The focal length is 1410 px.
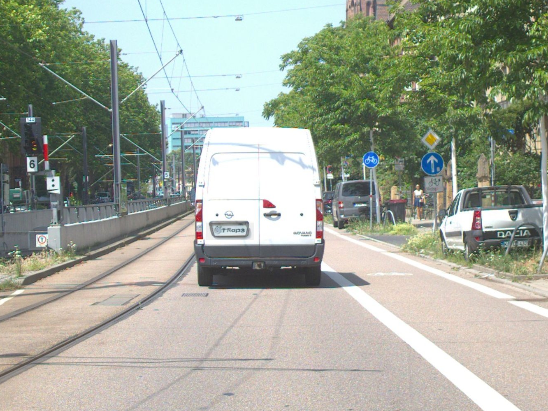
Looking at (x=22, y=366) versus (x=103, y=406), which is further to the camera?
(x=22, y=366)

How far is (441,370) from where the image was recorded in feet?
39.3

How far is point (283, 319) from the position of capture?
55.8ft

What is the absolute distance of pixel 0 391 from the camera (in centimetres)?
1063

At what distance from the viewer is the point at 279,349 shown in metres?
13.5

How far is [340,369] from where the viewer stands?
12053 mm

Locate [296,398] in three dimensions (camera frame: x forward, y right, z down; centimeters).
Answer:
(1036, 17, 140)

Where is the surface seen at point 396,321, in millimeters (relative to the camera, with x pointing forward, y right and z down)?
(16640, 1448, 1356)

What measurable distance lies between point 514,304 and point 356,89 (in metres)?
34.0

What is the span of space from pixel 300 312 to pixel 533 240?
10576 mm

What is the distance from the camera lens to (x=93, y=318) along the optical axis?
17.2 m

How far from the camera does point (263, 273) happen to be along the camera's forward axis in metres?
21.6

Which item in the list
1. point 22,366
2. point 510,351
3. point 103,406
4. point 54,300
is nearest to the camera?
point 103,406

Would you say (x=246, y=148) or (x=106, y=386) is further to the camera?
(x=246, y=148)

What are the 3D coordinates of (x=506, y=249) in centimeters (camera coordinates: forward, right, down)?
(2628, 432, 80)

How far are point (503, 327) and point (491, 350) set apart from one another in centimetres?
247

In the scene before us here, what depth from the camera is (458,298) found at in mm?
20337

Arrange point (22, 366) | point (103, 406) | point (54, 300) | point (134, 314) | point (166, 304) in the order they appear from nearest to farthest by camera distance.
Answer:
point (103, 406)
point (22, 366)
point (134, 314)
point (166, 304)
point (54, 300)

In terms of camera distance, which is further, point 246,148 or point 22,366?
point 246,148

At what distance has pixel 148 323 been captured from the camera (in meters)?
16.5

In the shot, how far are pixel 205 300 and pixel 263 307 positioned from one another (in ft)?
4.78

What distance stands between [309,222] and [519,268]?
4651 millimetres

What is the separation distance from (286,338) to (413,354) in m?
1.90
